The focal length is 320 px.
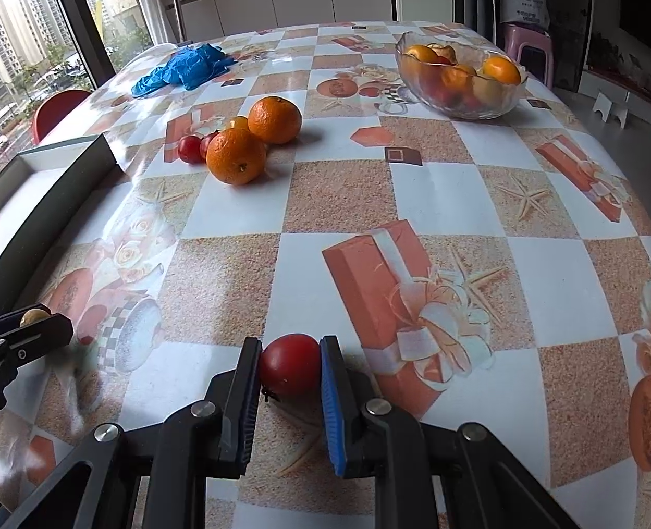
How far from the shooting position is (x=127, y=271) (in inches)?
6.45

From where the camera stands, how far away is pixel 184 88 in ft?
1.12

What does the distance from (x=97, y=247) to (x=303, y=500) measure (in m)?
0.20

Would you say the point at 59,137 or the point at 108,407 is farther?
the point at 59,137

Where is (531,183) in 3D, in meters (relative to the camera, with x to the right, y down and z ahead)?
(0.146, -0.056, 0.186)

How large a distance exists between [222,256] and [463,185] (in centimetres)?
15.2

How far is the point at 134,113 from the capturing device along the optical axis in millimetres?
322

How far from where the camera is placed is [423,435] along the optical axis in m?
0.07

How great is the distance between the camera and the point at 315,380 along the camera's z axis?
108 mm

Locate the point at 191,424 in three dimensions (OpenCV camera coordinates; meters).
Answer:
(-0.031, 0.039, 0.065)

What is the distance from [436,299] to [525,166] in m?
0.14

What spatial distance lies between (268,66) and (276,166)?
0.24m

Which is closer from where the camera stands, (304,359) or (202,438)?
(202,438)

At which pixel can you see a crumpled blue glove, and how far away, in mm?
(182, 68), 327 mm

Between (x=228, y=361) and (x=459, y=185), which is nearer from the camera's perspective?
(x=228, y=361)

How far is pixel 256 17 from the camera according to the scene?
1214 millimetres

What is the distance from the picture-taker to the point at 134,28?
1149 mm

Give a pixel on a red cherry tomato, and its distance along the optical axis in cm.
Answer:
[290,364], 10.4 cm

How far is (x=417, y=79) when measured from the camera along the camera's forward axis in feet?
0.73
